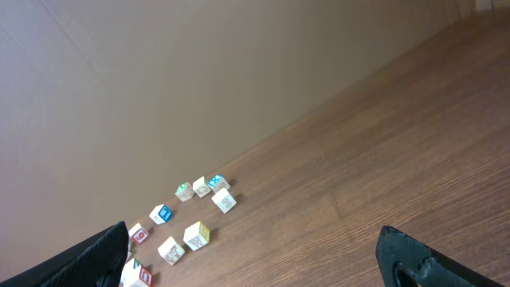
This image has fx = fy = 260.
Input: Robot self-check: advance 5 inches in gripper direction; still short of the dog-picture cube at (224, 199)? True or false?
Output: true
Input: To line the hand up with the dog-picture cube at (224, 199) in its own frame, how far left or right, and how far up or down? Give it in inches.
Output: left 2.1, down 8.6
